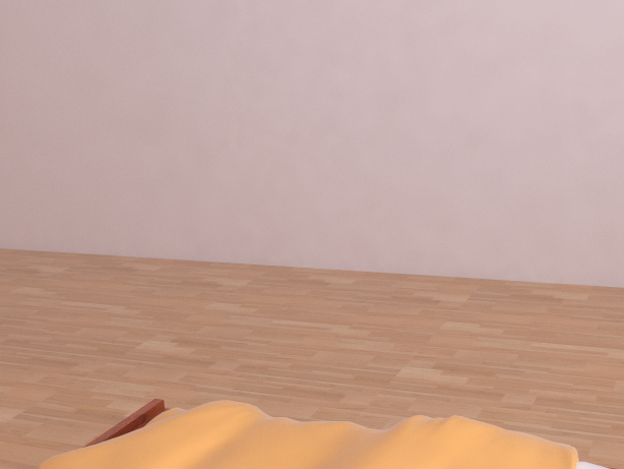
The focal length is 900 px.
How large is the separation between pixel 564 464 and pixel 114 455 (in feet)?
2.01

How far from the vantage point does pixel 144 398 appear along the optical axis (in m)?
2.30

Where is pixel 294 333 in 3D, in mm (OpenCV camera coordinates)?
(-52, 293, 2689)

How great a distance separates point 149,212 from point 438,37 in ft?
4.51

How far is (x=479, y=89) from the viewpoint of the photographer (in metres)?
2.93

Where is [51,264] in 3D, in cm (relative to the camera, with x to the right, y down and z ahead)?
(-104, 12, 370)

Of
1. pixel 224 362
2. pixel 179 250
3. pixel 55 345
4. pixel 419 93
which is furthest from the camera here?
pixel 179 250

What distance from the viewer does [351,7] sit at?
10.1ft

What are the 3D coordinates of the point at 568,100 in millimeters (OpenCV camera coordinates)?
(815, -427, 2816)

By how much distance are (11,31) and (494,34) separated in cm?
197

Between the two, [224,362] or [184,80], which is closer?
[224,362]

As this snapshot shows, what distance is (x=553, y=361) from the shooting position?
232 centimetres

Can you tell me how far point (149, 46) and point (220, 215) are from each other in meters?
0.68

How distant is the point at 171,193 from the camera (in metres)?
3.57

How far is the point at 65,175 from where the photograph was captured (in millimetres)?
3777

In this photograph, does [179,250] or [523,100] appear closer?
[523,100]

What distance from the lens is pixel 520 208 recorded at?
117 inches

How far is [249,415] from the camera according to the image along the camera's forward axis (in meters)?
1.39

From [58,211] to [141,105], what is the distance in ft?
2.10

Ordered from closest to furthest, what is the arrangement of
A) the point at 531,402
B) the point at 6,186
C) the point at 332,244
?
1. the point at 531,402
2. the point at 332,244
3. the point at 6,186

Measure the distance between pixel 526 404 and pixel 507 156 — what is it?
1.10 meters

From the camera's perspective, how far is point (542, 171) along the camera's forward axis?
291 cm
